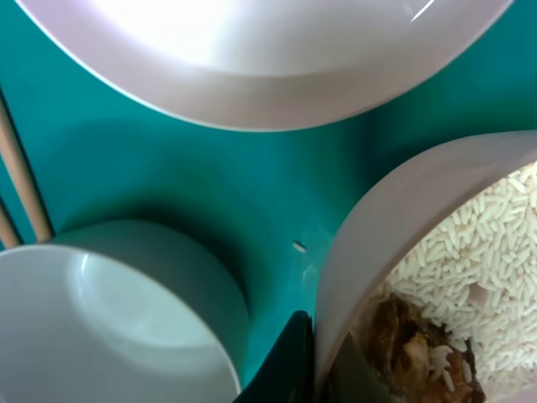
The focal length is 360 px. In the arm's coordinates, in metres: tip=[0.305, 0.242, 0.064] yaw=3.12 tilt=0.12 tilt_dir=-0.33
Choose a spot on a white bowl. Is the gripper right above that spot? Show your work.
White bowl: at (246, 65)
Where the gripper would land: (333, 221)
Gap right in the image ~ -0.032 m
Gap up in the image ~ 0.063 m
Image right, in the arm's axes = (cos(yaw), sin(yaw)) = (cos(3.12), sin(3.12)) = (-1.000, 0.022)
Image up, in the arm's axes = (-sin(yaw), cos(yaw)) = (-0.022, -1.000)
Move = gap right * image right + gap up * image up = -0.032 * (-1.000, 0.022) + 0.063 * (-0.022, -1.000) = (0.031, -0.064) m
New position = tip + move = (0.305, 0.242) + (0.031, -0.064) = (0.336, 0.178) m
Length of the move = sqrt(0.031**2 + (-0.064)**2) = 0.071 m
Lined up (within 0.02 m)? 0.071 >= 0.02, so no
